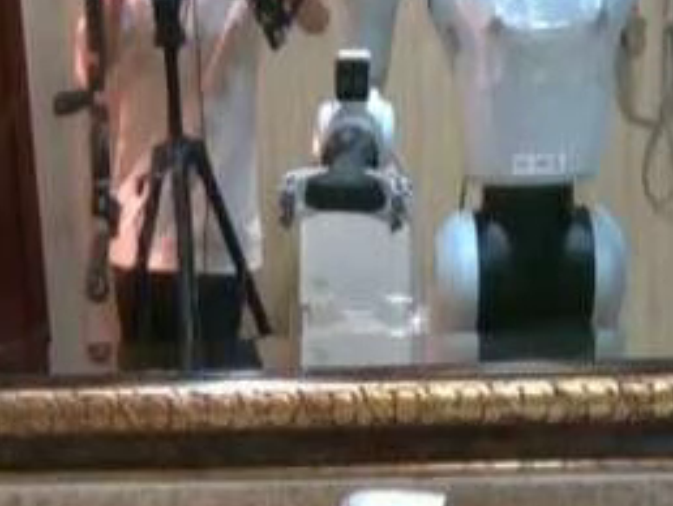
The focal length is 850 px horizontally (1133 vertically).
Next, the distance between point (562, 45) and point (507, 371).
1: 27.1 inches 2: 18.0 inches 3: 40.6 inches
1: 27.1 inches
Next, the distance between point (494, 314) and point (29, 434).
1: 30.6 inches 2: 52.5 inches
1: 30.6 inches
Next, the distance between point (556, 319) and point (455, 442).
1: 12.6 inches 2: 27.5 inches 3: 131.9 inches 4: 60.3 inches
2: 27.5 inches
